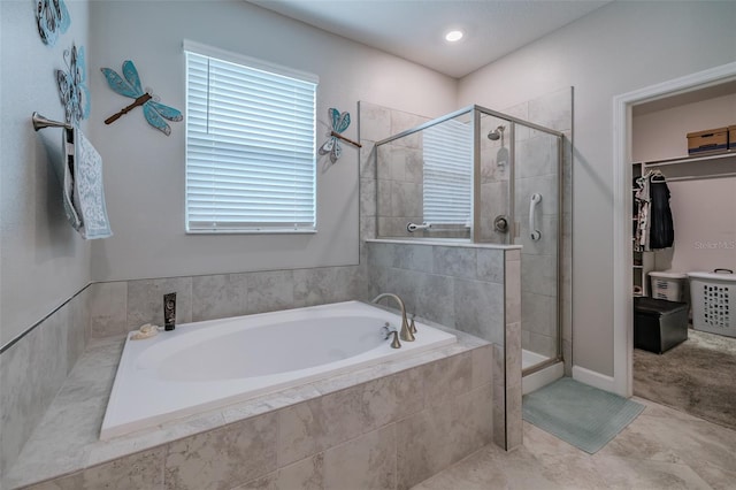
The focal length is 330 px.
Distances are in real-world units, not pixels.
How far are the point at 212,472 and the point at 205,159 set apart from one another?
1.75 m

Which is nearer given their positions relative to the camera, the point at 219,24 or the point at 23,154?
the point at 23,154

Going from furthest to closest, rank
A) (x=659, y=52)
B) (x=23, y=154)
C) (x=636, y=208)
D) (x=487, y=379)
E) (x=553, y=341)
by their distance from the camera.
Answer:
(x=636, y=208), (x=553, y=341), (x=659, y=52), (x=487, y=379), (x=23, y=154)

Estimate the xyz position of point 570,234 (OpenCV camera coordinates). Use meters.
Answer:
(1.51, -0.08, 2.47)

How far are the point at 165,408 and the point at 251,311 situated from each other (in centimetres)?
121

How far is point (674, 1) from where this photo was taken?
198cm

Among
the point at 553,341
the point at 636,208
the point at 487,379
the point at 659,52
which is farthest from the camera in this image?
the point at 636,208

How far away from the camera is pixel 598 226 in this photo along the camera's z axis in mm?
2316

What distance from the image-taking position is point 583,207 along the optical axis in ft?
7.85

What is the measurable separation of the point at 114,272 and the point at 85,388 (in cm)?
80

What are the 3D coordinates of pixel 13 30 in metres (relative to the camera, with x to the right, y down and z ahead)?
(-0.93, -0.56, 0.87)

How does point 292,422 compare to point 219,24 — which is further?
point 219,24

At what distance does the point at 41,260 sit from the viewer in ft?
3.49

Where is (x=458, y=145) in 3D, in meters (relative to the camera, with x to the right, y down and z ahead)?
(0.59, -0.65, 2.16)

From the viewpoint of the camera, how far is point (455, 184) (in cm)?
226

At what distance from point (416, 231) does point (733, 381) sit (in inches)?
101

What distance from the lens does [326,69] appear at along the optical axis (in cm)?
252

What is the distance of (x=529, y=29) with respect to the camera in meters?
2.54

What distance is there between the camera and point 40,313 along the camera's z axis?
40.8 inches

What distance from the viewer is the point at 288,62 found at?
7.76 ft

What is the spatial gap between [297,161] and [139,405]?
177 cm

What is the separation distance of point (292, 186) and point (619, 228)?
7.38 feet

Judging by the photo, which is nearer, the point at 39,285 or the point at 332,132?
the point at 39,285
